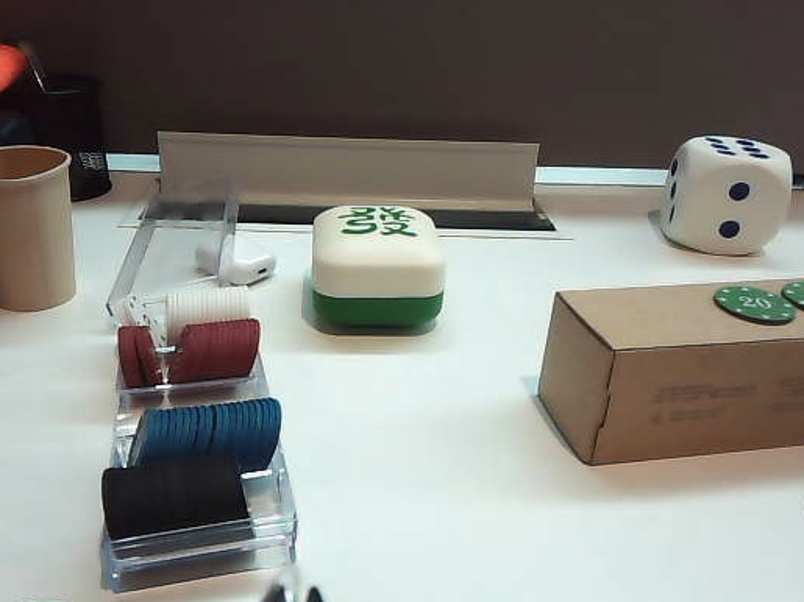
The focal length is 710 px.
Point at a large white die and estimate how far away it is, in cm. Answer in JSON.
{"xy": [726, 191], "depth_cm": 57.4}
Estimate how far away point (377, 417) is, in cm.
38.6
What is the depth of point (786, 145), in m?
0.728
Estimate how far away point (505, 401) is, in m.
0.402
